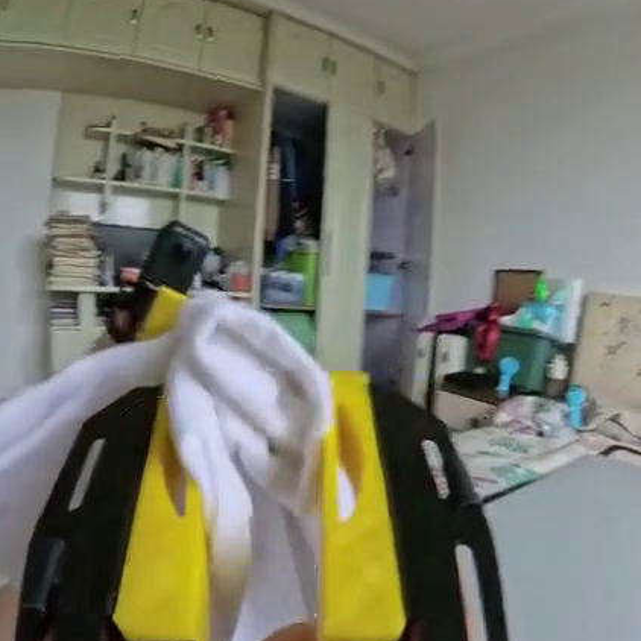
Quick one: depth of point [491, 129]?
roughly 3525 mm
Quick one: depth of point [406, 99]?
roughly 4166 mm
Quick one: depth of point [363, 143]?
roughly 3910 mm
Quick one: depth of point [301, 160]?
roughly 3732 mm
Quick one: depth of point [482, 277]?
roughly 3591 mm
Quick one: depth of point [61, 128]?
roughly 3116 mm
